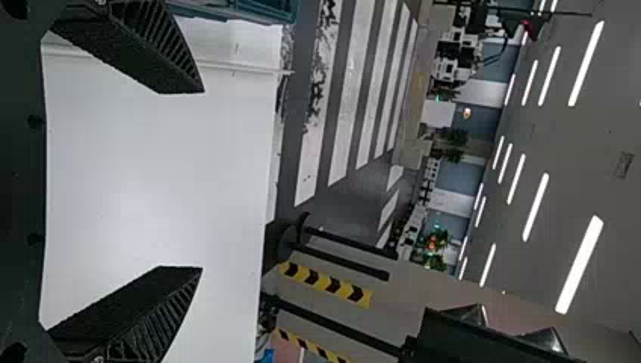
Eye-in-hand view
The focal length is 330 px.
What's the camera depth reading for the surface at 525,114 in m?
8.65 metres
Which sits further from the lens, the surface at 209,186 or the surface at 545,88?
the surface at 545,88
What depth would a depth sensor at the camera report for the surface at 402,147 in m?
6.73 metres
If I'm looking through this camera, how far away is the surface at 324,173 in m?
3.24 metres
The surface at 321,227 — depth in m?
3.56 metres
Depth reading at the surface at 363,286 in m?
2.69 metres
